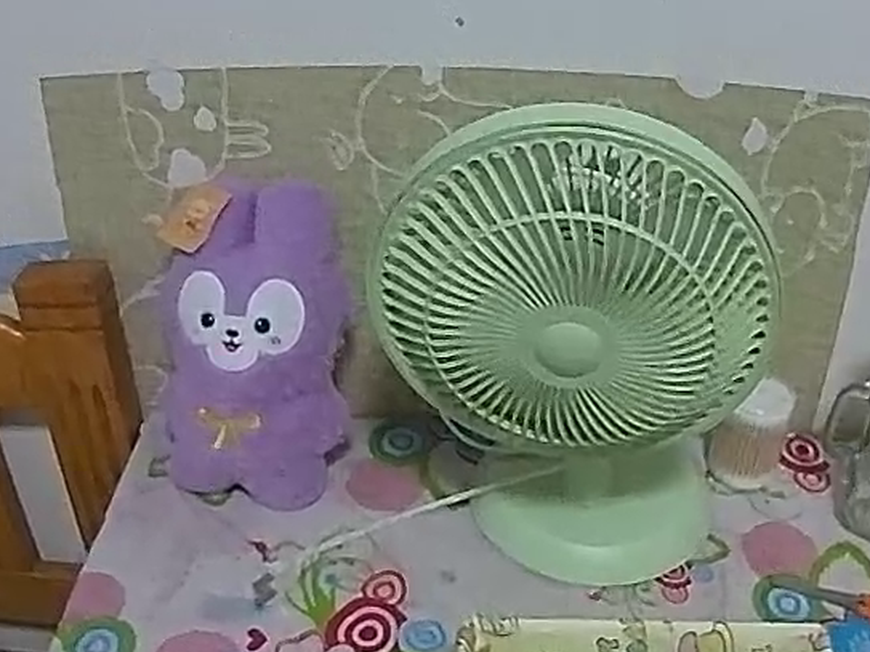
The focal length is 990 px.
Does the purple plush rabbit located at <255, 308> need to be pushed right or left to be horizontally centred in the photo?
Right

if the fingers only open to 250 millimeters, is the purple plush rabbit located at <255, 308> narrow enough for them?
Yep

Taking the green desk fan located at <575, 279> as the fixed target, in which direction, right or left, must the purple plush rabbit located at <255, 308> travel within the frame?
Right

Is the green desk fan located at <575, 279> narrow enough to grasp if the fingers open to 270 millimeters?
Yep

